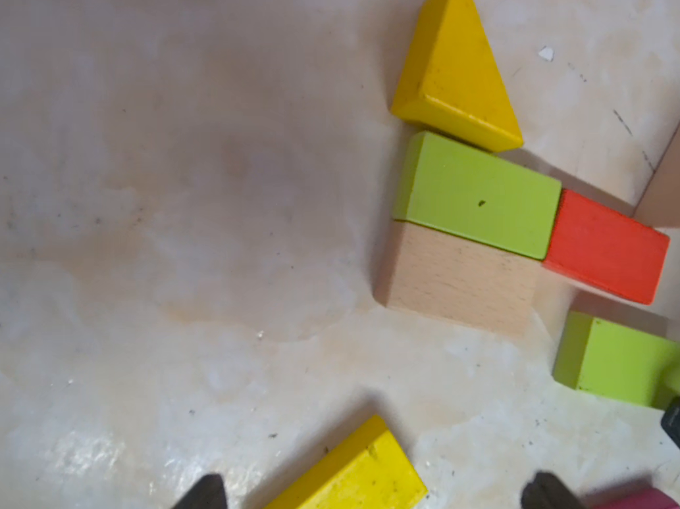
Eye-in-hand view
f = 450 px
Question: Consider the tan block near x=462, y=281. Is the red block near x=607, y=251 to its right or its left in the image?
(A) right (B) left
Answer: A

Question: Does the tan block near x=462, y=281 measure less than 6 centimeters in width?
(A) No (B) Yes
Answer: B

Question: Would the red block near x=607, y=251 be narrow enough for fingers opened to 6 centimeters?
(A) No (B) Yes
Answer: B

